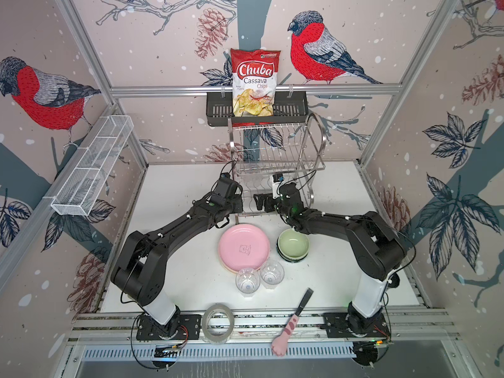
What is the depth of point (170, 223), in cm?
54.7
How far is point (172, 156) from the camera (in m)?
1.246
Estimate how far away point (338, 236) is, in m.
0.594
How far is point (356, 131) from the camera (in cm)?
113.6
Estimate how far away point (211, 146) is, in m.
1.208
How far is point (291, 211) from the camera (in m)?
0.749
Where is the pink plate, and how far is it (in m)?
(242, 246), 0.908 m
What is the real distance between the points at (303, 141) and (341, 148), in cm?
37.1
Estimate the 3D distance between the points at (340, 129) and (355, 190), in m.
0.308
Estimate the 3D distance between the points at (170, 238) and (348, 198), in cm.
89.0
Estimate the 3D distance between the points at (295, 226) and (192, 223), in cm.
33.6
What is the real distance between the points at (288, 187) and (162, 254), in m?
0.465
